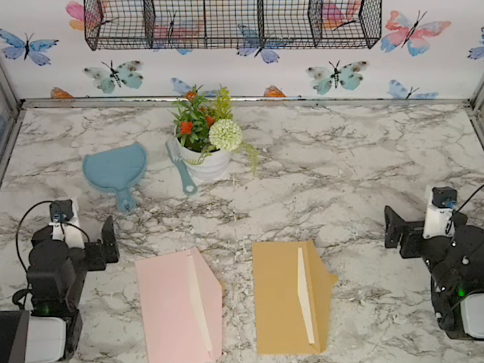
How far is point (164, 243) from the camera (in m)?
0.99
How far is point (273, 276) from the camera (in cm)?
94.7
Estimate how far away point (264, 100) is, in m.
1.29
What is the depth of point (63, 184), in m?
1.08
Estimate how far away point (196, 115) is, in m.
0.98
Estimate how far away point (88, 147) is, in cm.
115.1
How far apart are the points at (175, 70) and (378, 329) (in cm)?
73.1
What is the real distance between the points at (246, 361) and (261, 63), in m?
0.68
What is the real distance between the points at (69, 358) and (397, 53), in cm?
95.0
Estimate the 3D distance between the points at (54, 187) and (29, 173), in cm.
7.5
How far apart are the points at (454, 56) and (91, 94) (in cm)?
90.3
